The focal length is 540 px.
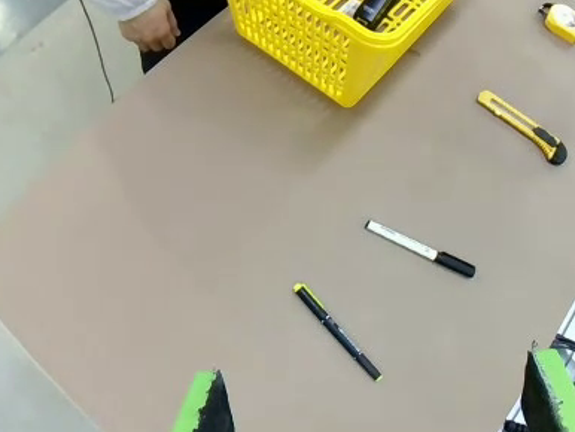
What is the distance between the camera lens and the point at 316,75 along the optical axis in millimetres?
617

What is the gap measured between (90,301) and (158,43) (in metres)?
0.406

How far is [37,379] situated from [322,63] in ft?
4.069

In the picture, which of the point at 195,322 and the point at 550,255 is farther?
the point at 550,255

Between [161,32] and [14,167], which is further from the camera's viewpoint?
[14,167]

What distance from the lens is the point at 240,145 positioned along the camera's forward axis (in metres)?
0.631

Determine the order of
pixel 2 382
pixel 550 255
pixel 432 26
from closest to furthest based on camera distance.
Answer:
pixel 550 255 → pixel 432 26 → pixel 2 382

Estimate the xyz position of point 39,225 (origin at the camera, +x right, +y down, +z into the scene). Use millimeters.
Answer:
(-289, 12, 584)

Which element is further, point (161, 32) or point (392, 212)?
point (161, 32)

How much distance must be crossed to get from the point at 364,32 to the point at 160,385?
0.403m

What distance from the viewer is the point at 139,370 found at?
1.763 ft

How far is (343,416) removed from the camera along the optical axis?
0.532m

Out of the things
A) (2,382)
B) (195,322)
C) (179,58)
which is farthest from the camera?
(2,382)

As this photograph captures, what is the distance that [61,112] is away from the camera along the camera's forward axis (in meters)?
1.660

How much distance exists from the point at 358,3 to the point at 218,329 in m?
0.477

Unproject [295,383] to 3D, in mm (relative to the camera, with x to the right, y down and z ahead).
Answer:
(7, 174, 542)

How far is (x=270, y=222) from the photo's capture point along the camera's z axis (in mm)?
601

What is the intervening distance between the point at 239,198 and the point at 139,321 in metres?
0.175

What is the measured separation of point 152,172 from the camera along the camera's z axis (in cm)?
61.4

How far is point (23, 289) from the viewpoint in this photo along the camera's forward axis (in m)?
0.558

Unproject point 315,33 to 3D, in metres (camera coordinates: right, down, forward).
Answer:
(0.026, -0.187, 0.531)

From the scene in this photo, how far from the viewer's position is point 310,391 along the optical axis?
0.540 meters

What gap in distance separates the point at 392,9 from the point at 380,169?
0.823ft
